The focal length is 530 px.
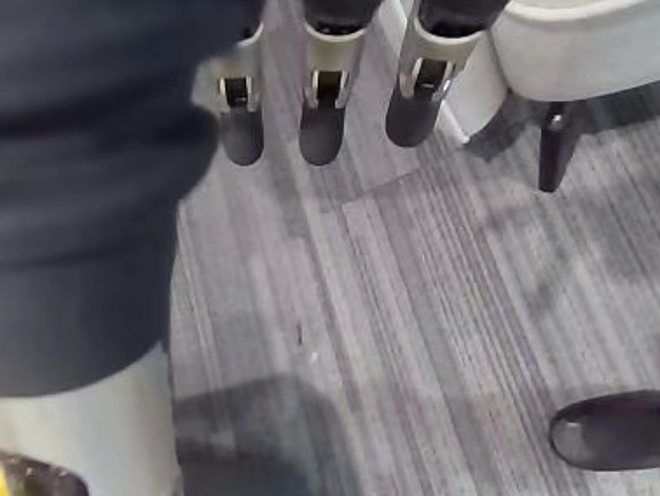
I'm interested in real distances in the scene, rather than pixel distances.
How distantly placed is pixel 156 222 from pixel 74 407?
2.0 cm

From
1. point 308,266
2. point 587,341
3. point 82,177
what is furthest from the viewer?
point 308,266

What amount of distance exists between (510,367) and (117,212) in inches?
24.20

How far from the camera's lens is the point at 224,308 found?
2.443 feet

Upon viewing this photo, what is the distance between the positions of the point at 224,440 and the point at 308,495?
0.136m

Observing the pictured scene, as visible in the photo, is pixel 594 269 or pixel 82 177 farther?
pixel 594 269

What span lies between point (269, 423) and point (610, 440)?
368 mm

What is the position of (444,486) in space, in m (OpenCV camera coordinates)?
(0.122, 0.261, 0.591)

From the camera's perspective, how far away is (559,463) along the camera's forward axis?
0.566 m

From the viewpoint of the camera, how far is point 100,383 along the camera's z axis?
47 mm

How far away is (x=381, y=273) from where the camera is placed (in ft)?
2.227

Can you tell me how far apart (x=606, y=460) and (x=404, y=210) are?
1.104 feet

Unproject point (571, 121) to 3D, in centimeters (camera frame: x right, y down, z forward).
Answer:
(22.4, -11.9, 56.4)

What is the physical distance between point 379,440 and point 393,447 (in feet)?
0.057

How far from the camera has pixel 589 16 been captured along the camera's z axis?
1.070 ft

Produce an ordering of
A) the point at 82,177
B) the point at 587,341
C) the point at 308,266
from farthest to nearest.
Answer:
the point at 308,266 > the point at 587,341 > the point at 82,177

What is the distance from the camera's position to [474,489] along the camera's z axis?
58.1cm

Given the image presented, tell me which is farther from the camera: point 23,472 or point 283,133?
point 283,133

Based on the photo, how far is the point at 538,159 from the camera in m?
0.654

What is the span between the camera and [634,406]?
0.552m

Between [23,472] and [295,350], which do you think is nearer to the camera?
[23,472]

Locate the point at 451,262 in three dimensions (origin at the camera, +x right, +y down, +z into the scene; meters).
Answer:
(0.137, 0.018, 0.654)

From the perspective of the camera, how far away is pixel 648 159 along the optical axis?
2.032ft
